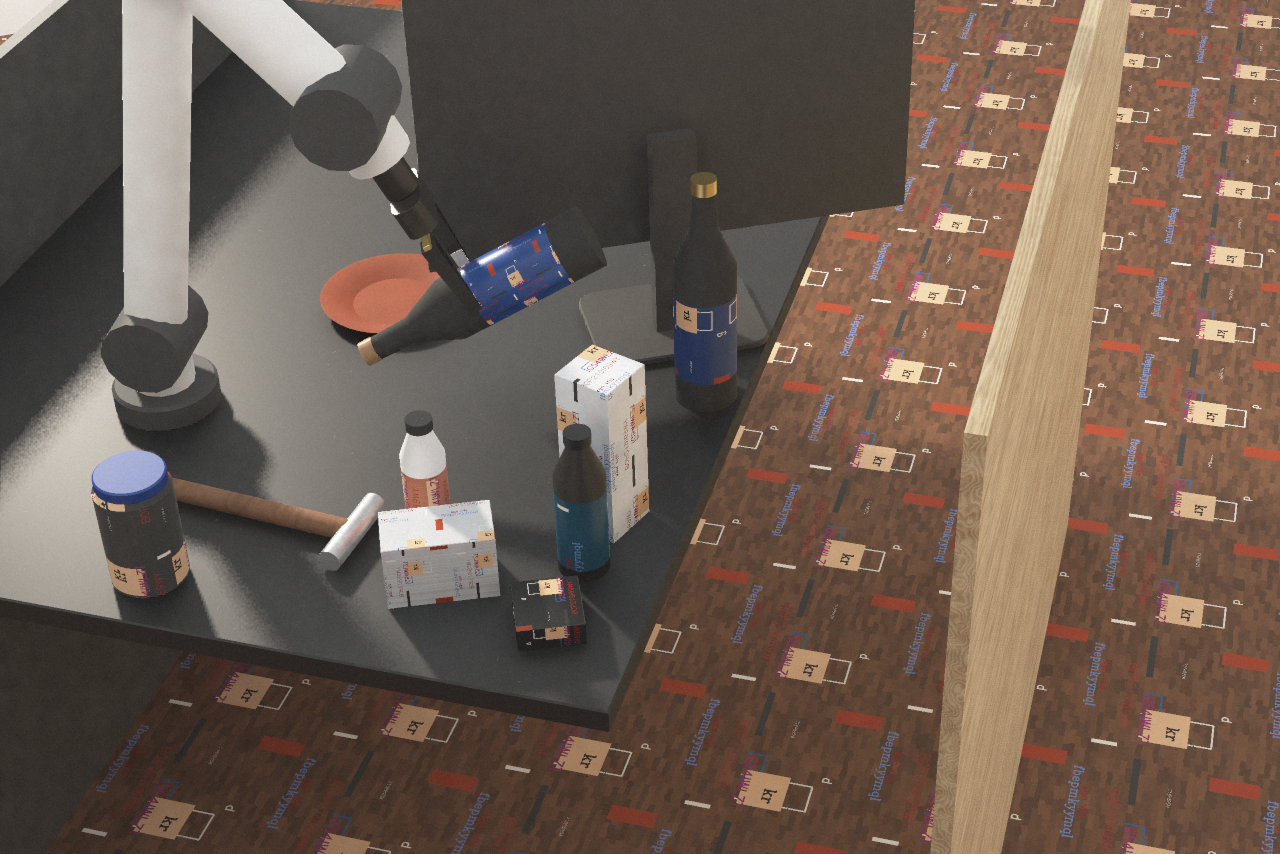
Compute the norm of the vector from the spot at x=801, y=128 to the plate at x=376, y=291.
approximately 0.61 m
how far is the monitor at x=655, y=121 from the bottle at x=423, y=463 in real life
approximately 0.53 m
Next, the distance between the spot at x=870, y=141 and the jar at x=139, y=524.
approximately 1.01 m
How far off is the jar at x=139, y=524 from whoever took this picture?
approximately 2.21 m
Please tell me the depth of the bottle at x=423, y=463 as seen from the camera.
approximately 2.27 m
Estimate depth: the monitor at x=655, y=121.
approximately 2.50 m
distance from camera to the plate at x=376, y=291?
approximately 2.76 m
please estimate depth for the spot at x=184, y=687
approximately 3.43 m
